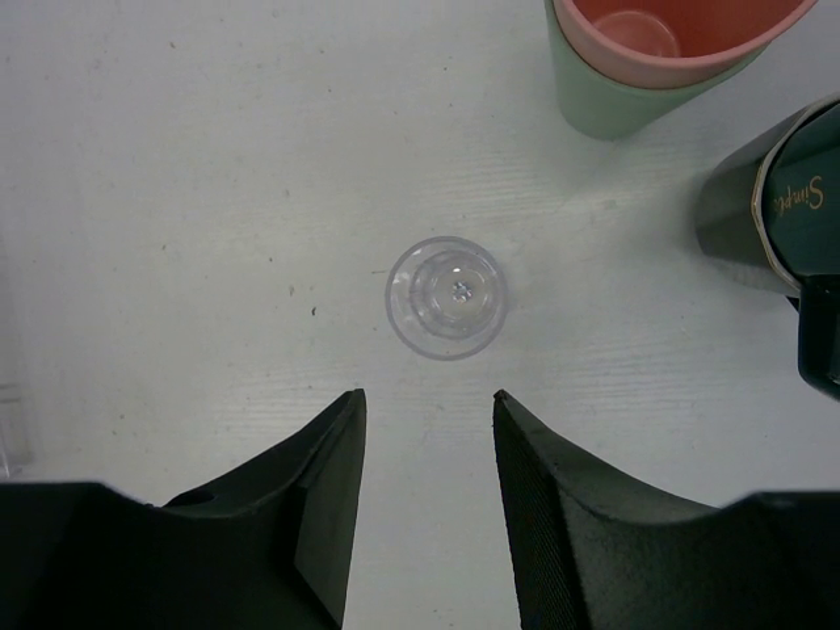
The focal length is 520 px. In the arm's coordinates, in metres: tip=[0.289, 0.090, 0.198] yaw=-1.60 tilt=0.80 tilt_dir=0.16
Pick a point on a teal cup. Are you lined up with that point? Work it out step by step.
Teal cup: pixel (608, 110)
Spot straight below the gripper: (484, 324)
Offset right in the image ≈ 0.062 m
Offset up in the image ≈ 0.105 m
Image right, in the arm's axes = (cos(yaw), sin(yaw)) = (cos(-1.60), sin(-1.60)) = (-0.029, -1.000)
Image up, in the arm's axes = (-sin(yaw), cos(yaw)) = (1.000, -0.029)
Move = offset right × image right + offset up × image up = 0.062 × (-0.029, -1.000) + 0.105 × (1.000, -0.029) = (0.103, -0.065) m
Target = tip + move = (0.289, 0.090) + (0.103, -0.065) = (0.392, 0.025) m
Distance to move = √(0.103² + (-0.065)²) = 0.122 m
Lined up (within 0.02 m)? 0.122 ≥ 0.02, so no
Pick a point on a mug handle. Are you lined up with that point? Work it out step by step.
Mug handle: pixel (820, 292)
Spot straight below the gripper: (484, 324)
Offset right in the image ≈ 0.136 m
Offset up in the image ≈ 0.026 m
Image right, in the arm's axes = (cos(yaw), sin(yaw)) = (cos(-1.60), sin(-1.60)) = (-0.029, -1.000)
Image up, in the arm's axes = (-sin(yaw), cos(yaw)) = (1.000, -0.029)
Move = offset right × image right + offset up × image up = 0.136 × (-0.029, -1.000) + 0.026 × (1.000, -0.029) = (0.022, -0.137) m
Target = tip + move = (0.289, 0.090) + (0.022, -0.137) = (0.311, -0.047) m
Distance to move = √(0.022² + (-0.137)²) = 0.139 m
Lined up (within 0.02 m)? 0.139 ≥ 0.02, so no
